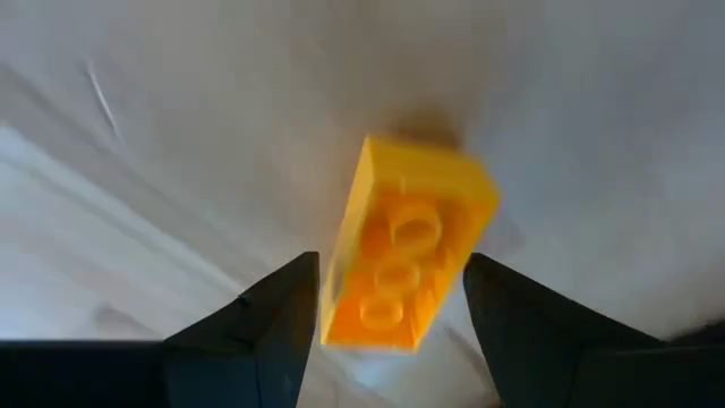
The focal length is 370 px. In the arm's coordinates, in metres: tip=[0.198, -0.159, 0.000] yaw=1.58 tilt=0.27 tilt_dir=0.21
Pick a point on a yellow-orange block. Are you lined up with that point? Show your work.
Yellow-orange block: at (409, 249)
Going straight down, the gripper lands at: (398, 271)
Offset right in the picture ≈ 0.001 m
Offset up in the picture ≈ 0.016 m
Picture right, in the arm's axes = (cos(yaw), sin(yaw)) = (cos(1.58), sin(1.58)) = (-0.009, 1.000)
Picture up, in the arm's axes = (-sin(yaw), cos(yaw)) = (-1.000, -0.009)
Move = offset right × picture right + offset up × picture up = 0.001 × (-0.009, 1.000) + 0.016 × (-1.000, -0.009) = (-0.016, 0.001) m
Goal = tip + move = (0.198, -0.159) + (-0.016, 0.001) = (0.182, -0.158) m
Distance to move = √((-0.016)² + 0.001²) = 0.016 m
Lined up (within 0.02 m)? 0.016 < 0.02, so yes
